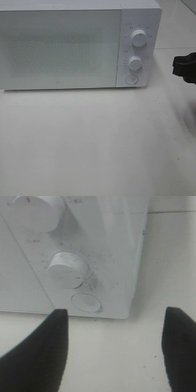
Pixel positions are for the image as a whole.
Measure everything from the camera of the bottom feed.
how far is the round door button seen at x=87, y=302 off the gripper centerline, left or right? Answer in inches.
1.1 inches left
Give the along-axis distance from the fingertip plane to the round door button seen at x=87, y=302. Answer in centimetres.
17.0 centimetres
